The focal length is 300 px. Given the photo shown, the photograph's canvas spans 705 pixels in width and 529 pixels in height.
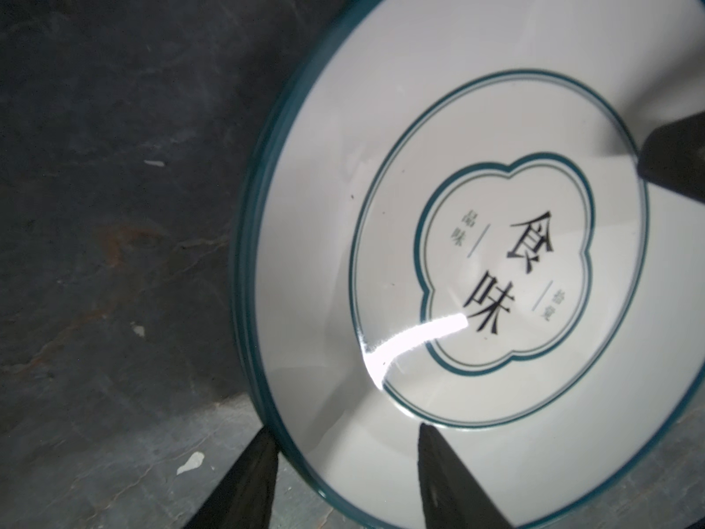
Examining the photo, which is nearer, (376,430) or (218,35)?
(218,35)

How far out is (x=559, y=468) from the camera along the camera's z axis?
13.0 cm

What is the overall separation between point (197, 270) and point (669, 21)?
188 mm

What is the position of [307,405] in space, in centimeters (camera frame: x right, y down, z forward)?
(-1.6, 4.6, 10.1)

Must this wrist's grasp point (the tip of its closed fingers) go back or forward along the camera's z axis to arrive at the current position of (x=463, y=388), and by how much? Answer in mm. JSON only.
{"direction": "forward", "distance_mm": 29}

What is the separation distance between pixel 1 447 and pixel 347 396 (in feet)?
0.39

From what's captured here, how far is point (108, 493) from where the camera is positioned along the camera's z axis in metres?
0.11

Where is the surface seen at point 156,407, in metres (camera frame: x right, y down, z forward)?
(-0.072, 0.049, 0.107)

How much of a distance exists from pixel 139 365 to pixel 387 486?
3.97 inches

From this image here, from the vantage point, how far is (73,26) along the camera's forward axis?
8.3 cm

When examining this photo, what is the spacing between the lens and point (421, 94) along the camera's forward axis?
92 millimetres

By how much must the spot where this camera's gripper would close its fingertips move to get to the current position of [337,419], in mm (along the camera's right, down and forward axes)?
(-3, 0, 14)

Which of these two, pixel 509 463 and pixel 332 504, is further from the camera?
pixel 509 463

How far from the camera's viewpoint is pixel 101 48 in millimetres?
86

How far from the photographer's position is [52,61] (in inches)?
3.29

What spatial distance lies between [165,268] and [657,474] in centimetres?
31.5

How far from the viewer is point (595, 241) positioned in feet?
0.40

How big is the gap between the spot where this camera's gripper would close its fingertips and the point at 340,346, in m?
0.03

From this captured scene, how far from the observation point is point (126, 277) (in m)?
0.10

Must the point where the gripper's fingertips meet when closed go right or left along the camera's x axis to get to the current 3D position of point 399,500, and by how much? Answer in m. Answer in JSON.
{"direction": "right", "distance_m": 0.020}

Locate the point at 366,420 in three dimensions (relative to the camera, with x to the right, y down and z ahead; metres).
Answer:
(0.005, 0.055, 0.111)

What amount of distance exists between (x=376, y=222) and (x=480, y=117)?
4.7cm

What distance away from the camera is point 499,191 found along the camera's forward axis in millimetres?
109

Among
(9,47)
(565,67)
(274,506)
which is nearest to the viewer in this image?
(9,47)

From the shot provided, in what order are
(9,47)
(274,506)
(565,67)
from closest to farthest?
(9,47), (565,67), (274,506)

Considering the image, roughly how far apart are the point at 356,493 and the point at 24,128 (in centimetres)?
15.1
